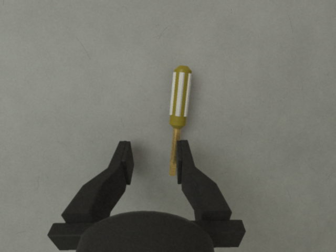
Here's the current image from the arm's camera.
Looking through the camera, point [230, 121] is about 0.15 m away.
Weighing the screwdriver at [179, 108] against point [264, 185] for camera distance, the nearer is the screwdriver at [179, 108].
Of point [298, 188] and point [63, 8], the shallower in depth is point [63, 8].
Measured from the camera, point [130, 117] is 0.13 m away.
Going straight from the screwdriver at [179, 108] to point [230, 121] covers 0.05 m.
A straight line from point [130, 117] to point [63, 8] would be 0.08 m long.
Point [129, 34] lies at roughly 0.12 m from the camera.
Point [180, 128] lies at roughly 0.13 m from the camera.
